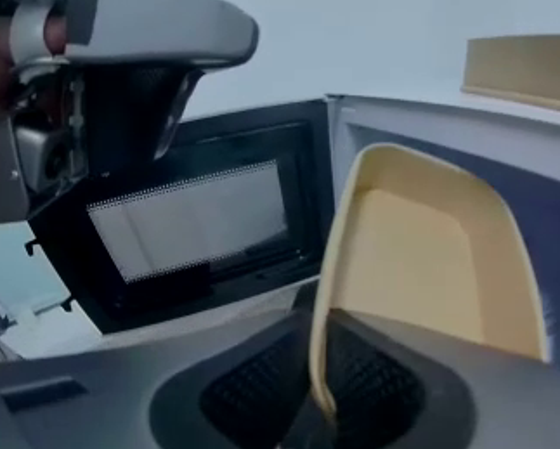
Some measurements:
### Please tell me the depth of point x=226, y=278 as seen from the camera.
The z-distance from the camera to point x=226, y=278 is 0.339 meters.

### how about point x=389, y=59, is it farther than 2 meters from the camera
no

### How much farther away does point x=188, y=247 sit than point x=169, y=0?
Seen from the camera, point x=188, y=247 lies further off than point x=169, y=0 by about 0.235 meters.

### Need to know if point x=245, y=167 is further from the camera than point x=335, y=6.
no

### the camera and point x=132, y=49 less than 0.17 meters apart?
yes

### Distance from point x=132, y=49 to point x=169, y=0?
From point x=169, y=0 to point x=132, y=49 it is 0.023 meters.

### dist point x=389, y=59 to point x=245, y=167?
As the crow flies, point x=389, y=59 to point x=245, y=167 is 0.790 meters.

